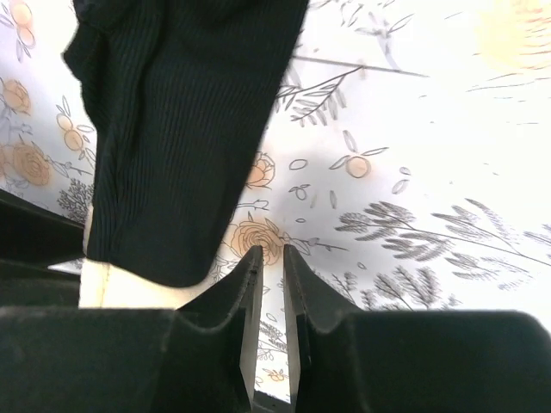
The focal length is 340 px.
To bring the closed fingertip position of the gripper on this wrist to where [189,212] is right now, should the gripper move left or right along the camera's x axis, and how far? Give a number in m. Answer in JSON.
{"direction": "left", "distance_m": 0.039}

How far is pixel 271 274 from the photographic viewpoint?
179 millimetres

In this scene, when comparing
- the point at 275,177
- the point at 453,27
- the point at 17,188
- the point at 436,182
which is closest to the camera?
the point at 453,27

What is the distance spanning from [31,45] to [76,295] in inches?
4.90

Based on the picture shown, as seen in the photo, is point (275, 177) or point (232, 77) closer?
point (232, 77)

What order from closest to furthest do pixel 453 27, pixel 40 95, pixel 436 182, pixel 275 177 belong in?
pixel 453 27
pixel 436 182
pixel 275 177
pixel 40 95

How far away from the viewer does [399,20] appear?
11.4 cm

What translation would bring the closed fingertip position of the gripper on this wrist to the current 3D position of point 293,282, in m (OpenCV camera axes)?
(0.007, 0.003, -0.046)

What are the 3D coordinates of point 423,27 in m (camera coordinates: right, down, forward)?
(0.050, -0.062, 0.113)

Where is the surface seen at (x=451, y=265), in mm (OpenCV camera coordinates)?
(76, 24, 146)

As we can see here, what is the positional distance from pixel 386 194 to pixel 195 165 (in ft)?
0.273

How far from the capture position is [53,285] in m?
0.148

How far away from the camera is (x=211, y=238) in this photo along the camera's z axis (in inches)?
6.72

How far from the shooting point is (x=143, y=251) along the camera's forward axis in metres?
0.160

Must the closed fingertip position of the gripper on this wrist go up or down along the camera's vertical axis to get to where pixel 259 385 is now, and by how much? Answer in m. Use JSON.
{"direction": "down", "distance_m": 0.097}

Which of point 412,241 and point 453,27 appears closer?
point 453,27

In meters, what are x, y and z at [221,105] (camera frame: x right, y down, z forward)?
(-0.022, -0.043, 0.138)

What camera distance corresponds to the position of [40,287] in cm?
14.4

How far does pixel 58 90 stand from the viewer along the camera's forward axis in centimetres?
17.1

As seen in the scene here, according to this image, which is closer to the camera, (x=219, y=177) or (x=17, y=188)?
(x=219, y=177)

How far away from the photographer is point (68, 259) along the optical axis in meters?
0.197

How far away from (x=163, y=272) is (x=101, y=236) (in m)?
0.033

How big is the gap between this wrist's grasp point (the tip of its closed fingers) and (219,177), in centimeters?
4.2

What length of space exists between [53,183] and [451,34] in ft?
0.711

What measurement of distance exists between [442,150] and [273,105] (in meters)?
0.069

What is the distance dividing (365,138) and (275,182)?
0.045 metres

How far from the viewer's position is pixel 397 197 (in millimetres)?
141
